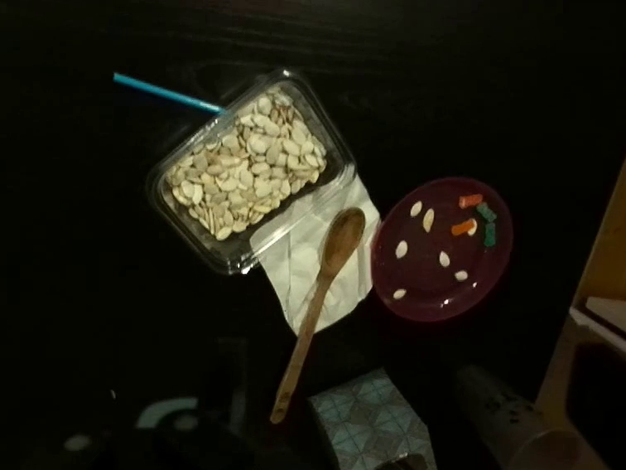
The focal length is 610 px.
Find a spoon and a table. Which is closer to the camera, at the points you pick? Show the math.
Spoon: pixel (318, 300), depth: about 73.3 cm
Table: pixel (45, 208), depth: about 60.7 cm
Depths: 60.7 < 73.3
Closer: table
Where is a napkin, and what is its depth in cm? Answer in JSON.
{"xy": [297, 257], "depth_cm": 70.3}
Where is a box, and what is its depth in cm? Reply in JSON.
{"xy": [372, 423], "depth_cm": 75.3}
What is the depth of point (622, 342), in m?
1.725
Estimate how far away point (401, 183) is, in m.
0.697
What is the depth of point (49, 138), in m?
0.581
